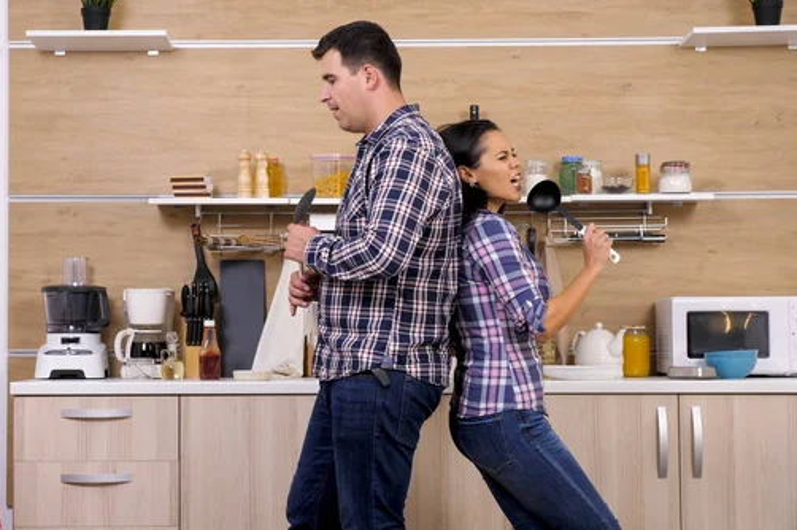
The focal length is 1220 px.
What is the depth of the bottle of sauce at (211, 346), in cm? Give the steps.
Edge pixels: (210, 319), (209, 380)
Actual size ≈ 18.6 cm
Size in the image = √((210 - 209)² + (380 - 319)²) = 61 px
Depth = focal length · actual size / size in the image = 1220 · 18.6 / 61 = 372.0 cm
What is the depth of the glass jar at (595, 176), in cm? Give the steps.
Edge pixels: (591, 159), (595, 193)
Actual size ≈ 10.9 cm
Size in the image = √((595 - 591)² + (193 - 159)²) = 34 px
Depth = focal length · actual size / size in the image = 1220 · 10.9 / 34 = 391.1 cm
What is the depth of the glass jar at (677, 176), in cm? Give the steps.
Edge pixels: (658, 180), (692, 180)
Actual size ≈ 10.6 cm
Size in the image = 692 - 658 = 34 px
Depth = focal length · actual size / size in the image = 1220 · 10.6 / 34 = 380.4 cm
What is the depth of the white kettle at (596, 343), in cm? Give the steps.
Edge pixels: (572, 347), (622, 347)
Actual size ≈ 15.5 cm
Size in the image = 622 - 572 = 50 px
Depth = focal length · actual size / size in the image = 1220 · 15.5 / 50 = 378.2 cm
